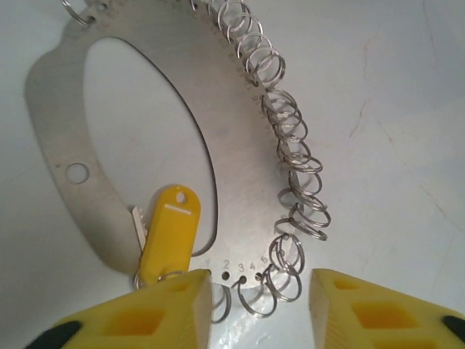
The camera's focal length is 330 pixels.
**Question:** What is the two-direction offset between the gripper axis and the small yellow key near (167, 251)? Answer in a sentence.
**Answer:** Move 4.2cm left and 2.9cm down.

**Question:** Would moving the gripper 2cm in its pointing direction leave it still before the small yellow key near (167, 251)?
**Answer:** yes

